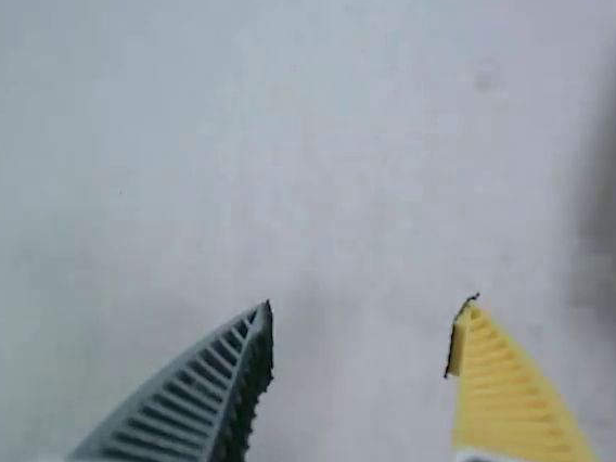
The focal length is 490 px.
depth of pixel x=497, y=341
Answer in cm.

About 11.0 centimeters

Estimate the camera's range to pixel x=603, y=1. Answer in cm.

About 36.3 centimeters

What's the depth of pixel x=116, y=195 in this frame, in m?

About 0.234 meters

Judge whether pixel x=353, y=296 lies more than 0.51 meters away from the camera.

No

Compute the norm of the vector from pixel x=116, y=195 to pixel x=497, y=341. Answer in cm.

About 18.7 centimeters

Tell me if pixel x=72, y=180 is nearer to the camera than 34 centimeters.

Yes

